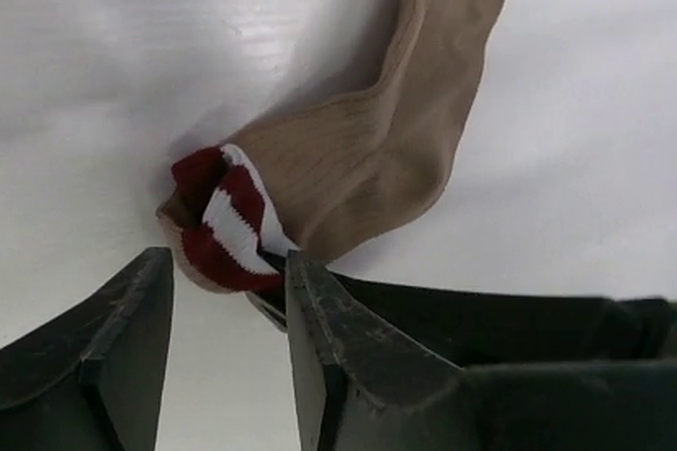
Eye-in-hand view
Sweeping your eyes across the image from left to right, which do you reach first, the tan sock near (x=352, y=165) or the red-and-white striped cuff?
The red-and-white striped cuff
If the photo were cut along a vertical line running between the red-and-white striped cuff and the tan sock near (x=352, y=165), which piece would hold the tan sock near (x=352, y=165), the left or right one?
Right
